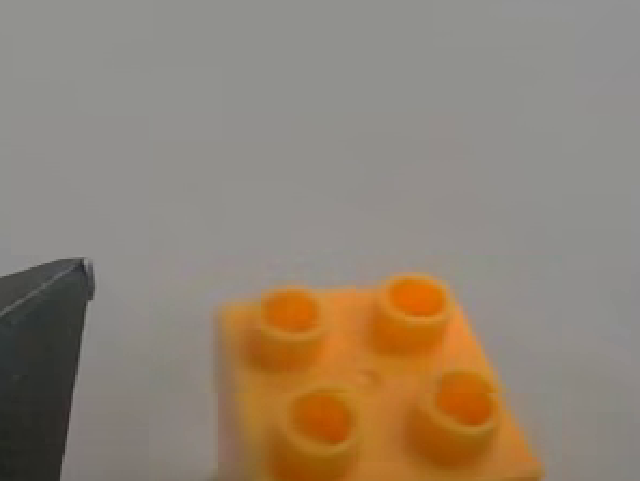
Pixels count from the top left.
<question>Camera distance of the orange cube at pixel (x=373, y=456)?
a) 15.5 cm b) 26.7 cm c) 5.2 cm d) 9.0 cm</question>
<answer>d</answer>
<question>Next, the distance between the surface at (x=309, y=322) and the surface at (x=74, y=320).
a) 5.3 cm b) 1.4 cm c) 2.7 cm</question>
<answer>c</answer>
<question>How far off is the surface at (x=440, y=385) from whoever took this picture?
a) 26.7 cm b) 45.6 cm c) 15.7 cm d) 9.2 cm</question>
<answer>d</answer>
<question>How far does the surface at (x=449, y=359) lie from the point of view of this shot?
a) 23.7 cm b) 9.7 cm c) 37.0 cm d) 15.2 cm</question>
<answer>b</answer>
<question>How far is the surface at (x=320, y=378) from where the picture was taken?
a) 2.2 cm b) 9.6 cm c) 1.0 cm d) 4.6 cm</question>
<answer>b</answer>
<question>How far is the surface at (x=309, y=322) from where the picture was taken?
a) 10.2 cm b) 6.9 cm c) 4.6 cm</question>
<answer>a</answer>
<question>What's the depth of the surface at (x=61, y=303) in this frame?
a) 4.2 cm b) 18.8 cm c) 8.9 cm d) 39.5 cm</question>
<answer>c</answer>
